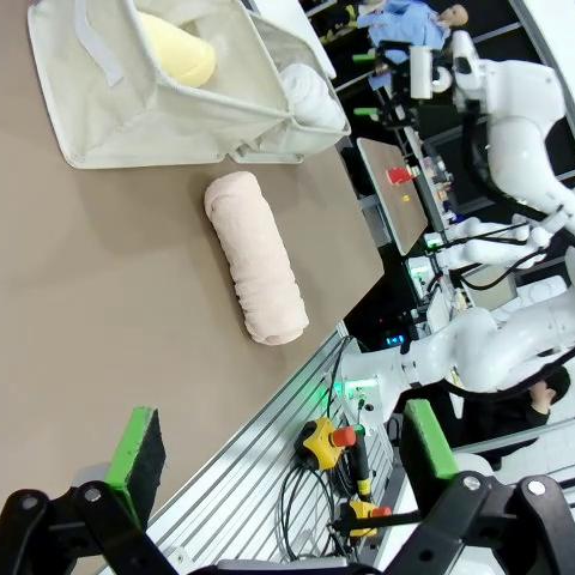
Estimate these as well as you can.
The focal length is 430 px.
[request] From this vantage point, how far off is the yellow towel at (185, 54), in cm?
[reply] 47.5 cm from the camera.
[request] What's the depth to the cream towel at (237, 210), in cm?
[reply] Roughly 50.6 cm.
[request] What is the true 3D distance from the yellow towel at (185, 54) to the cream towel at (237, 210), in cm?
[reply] Somewhere around 21.1 cm.
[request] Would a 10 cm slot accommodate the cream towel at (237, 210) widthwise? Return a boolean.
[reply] True
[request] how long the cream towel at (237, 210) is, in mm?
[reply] close to 213 mm
